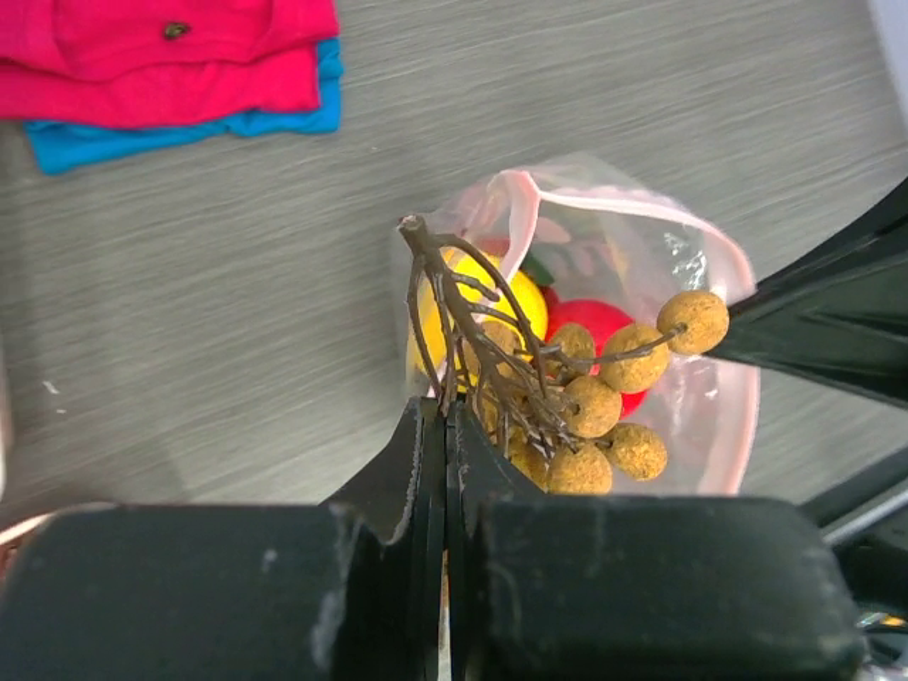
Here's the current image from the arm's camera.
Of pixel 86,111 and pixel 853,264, pixel 853,264 is higher.
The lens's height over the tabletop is 17.4 inches.
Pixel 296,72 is 1.3 inches above the tabletop.
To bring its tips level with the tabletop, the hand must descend 11.6 inches.
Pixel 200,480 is 0.0 inches above the tabletop.
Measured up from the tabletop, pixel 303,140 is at 0.0 inches.
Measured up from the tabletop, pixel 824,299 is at 11.5 inches.
